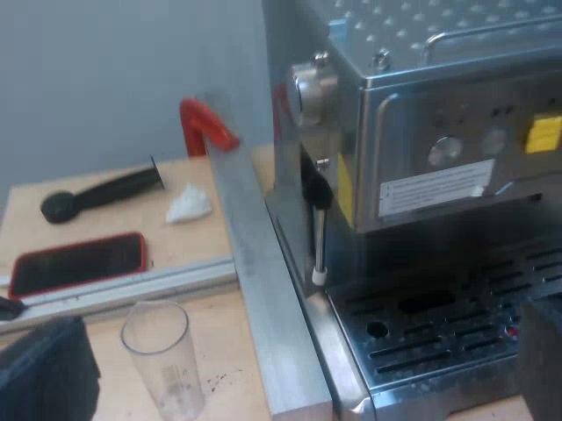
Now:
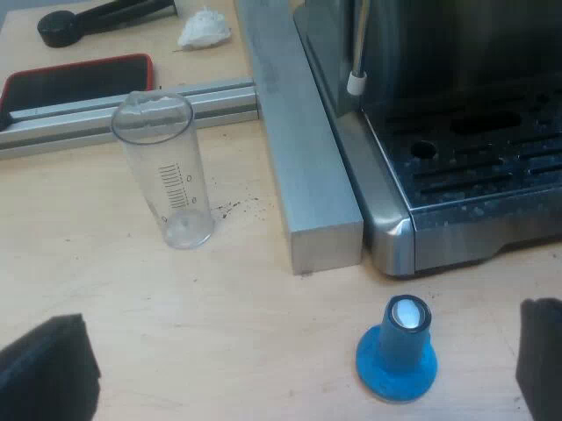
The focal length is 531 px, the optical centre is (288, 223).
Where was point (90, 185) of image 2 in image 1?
hidden
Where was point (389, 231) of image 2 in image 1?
[353, 409]
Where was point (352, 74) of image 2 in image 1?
[315, 269]
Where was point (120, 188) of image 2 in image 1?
[120, 364]
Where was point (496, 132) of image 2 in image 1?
[435, 310]
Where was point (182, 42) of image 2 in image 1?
[170, 219]
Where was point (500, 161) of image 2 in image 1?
[439, 339]
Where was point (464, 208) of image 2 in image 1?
[413, 385]
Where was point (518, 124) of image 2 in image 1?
[452, 302]
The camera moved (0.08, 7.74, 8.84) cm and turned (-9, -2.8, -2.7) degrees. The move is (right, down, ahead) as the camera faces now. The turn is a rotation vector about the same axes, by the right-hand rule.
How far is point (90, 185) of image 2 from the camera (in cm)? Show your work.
In image 1: hidden, so can't triangulate
Depth ≈ 46.5 cm
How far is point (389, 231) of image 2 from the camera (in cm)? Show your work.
In image 1: (353, 409)
Lens distortion: small
Corrected for the turn = (353, 409) rotated by (9, 2.8, 2.7) degrees = (370, 324)
Shift in y = 324 − 231 = 93 px
Pixels from centre = 324 − 223 = 101 px
Depth = (focal length × move down − pixels from centre × move ahead) / shift = (531 × 7.74 − 101 × 8.84) / 93 = (4109.94 − 892.84) / 93 = 3217.1 / 93 = 34.6 cm
